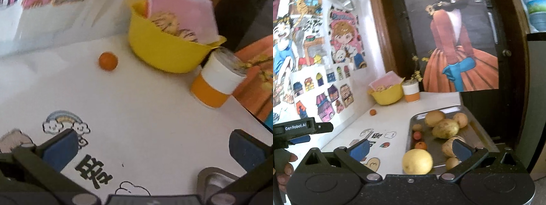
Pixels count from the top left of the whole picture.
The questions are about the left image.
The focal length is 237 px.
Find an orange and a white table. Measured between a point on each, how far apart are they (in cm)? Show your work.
Orange: pixel (108, 61), depth ≈ 38.6 cm
White table: pixel (152, 108), depth ≈ 37.0 cm
Difference in the image plane ≈ 10.3 cm
Depth difference = 38.6 - 37.0 = 1.6 cm
Straight-line distance = √(difference in the image plane² + depth difference²) = √(10.3² + 1.6²) = 10.4 cm
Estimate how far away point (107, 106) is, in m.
0.321
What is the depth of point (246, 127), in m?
0.475
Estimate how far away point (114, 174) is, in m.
0.234
